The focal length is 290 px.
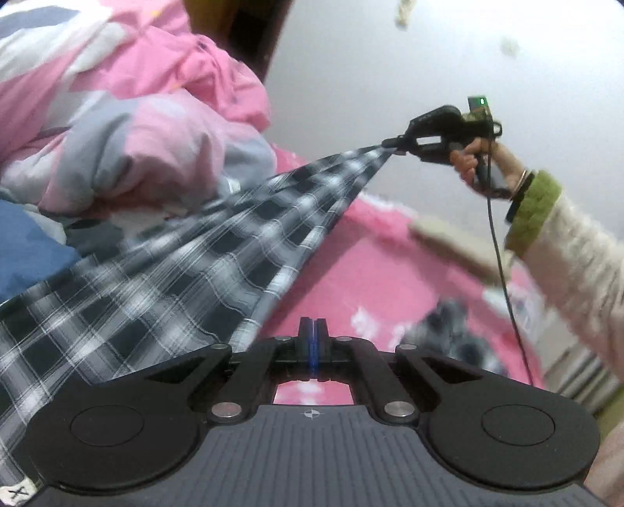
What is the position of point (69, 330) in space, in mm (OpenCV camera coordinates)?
(-205, 62, 176)

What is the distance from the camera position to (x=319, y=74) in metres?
1.528

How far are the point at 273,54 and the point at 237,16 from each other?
2.563ft

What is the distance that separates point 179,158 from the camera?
0.305m

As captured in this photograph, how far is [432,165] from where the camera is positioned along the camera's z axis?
4.450 ft

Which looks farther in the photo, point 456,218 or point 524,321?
point 456,218

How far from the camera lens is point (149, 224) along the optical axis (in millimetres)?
335

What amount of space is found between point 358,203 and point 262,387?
654mm

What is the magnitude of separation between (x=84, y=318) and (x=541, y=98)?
1.700 meters

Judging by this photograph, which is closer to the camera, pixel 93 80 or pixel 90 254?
pixel 90 254

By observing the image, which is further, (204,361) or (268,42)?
(268,42)

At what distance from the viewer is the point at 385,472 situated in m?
0.043

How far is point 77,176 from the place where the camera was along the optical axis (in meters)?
0.247

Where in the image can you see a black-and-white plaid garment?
(187, 265)

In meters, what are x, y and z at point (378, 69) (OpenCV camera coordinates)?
(0.353, -1.023, 1.335)

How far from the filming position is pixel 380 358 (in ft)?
0.289

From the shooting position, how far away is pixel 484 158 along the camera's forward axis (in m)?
0.351

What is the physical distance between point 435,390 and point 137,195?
396 millimetres
